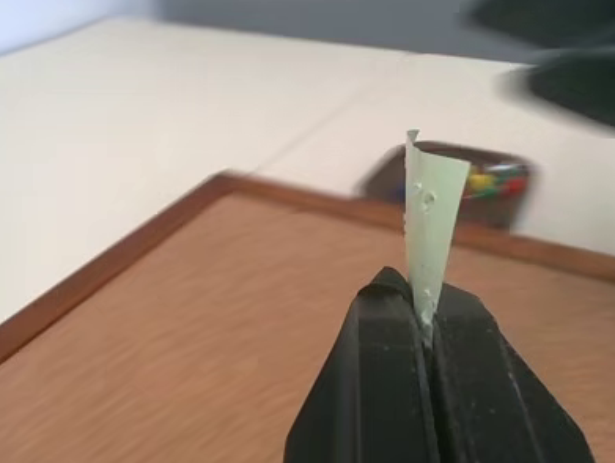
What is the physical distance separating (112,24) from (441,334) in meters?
0.810

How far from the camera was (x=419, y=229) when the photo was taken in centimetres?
8.2

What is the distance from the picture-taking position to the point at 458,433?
0.195 feet

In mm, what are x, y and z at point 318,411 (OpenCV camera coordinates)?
(1, 19, 66)

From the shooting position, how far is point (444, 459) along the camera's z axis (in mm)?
59

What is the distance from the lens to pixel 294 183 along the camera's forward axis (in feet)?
1.224

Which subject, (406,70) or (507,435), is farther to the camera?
(406,70)

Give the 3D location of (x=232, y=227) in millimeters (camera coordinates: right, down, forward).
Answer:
(-37, -2, 315)

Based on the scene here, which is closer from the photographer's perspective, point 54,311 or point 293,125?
point 54,311

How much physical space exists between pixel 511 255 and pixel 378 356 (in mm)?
224

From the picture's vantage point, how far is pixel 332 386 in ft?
0.224

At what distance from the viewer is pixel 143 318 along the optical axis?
25.7 cm

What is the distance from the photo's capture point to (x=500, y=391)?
6.4 centimetres

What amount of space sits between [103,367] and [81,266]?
0.089 m

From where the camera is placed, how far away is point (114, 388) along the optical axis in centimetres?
22.5

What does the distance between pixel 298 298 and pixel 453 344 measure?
19.3cm

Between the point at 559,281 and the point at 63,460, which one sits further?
the point at 559,281

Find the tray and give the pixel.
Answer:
(477, 181)
